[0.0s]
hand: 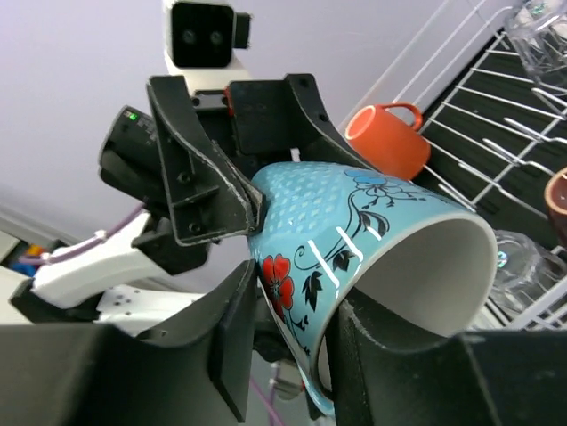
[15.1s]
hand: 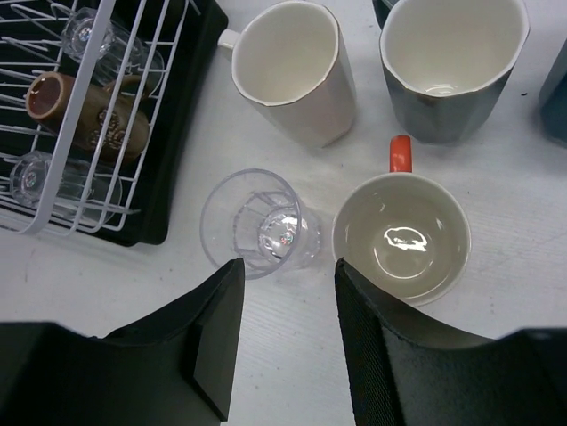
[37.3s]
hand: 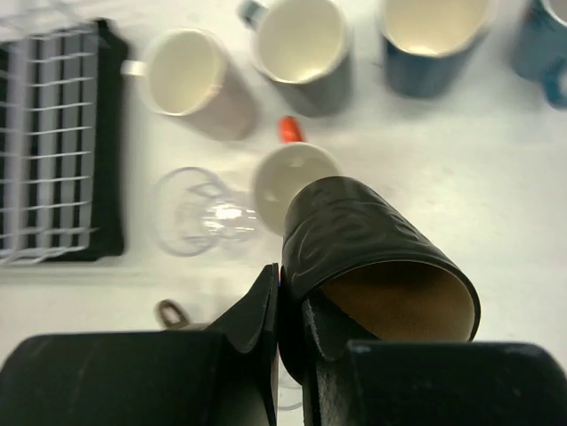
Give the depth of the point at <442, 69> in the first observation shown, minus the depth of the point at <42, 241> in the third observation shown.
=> 17.2 cm
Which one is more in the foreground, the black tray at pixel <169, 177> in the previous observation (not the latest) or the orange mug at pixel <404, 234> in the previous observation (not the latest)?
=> the orange mug
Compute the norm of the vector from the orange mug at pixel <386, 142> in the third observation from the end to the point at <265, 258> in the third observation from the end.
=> about 38.1 cm
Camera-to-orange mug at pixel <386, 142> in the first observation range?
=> about 47.1 cm
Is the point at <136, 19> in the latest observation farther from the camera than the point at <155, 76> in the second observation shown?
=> yes
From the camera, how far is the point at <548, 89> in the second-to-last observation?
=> about 24.3 cm
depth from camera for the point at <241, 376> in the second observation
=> about 32.7 cm
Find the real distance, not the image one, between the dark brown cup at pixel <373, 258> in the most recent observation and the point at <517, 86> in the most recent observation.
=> about 34.0 cm
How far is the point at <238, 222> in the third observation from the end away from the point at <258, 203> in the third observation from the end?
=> about 1.3 cm
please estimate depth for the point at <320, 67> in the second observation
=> about 27.6 cm
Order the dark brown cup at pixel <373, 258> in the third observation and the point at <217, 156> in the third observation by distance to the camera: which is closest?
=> the dark brown cup at pixel <373, 258> in the third observation
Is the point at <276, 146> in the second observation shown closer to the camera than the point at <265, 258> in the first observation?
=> no
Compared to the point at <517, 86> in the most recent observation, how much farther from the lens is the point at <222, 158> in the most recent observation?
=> about 7.9 cm
